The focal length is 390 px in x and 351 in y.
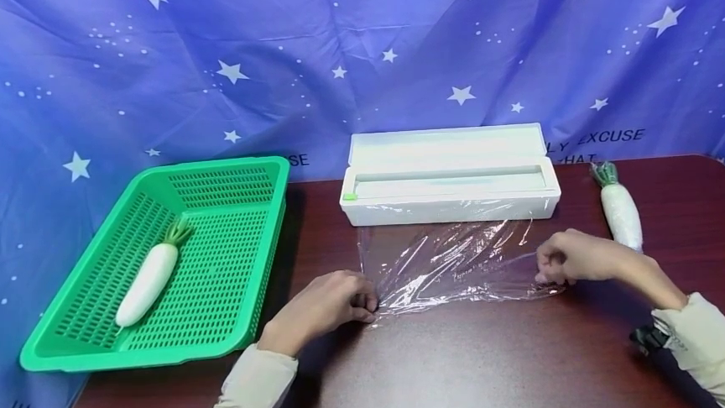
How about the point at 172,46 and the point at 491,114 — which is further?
the point at 491,114

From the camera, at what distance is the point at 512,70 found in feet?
1.85

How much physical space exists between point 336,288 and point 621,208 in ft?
1.45

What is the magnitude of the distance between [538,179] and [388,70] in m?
0.30

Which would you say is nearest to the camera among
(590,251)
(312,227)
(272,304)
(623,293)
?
(590,251)

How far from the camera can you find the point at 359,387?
52.7cm

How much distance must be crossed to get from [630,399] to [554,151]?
0.40 m

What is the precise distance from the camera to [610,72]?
503 mm

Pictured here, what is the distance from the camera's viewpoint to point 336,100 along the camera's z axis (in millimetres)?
614

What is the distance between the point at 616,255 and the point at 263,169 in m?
0.56

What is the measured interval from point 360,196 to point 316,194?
5.59 inches

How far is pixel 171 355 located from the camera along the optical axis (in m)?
0.50

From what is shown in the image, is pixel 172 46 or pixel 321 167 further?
pixel 321 167

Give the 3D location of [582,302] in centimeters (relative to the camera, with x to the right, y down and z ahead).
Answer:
(30.5, 15.2, 52.3)

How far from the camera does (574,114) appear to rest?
576 mm

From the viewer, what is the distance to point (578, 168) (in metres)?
0.68

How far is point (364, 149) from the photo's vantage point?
0.69 m

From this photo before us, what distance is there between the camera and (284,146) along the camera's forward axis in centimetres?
72.4

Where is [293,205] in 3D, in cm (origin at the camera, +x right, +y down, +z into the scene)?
(-12.4, 0.1, 74.8)

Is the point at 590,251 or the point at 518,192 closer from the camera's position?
the point at 590,251

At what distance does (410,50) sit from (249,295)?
0.41 meters

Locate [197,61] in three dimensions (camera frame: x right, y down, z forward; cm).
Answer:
(-23.4, -22.7, 58.0)

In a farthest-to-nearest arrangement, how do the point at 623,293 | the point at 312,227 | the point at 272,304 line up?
1. the point at 312,227
2. the point at 272,304
3. the point at 623,293
